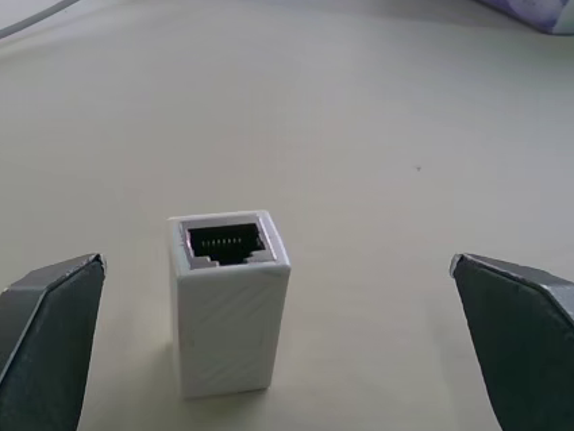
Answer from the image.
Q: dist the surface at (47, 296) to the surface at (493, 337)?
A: 73 mm.
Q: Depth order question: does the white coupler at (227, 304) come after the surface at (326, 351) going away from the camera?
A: No.
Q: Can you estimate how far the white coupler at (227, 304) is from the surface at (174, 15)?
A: 250 mm.
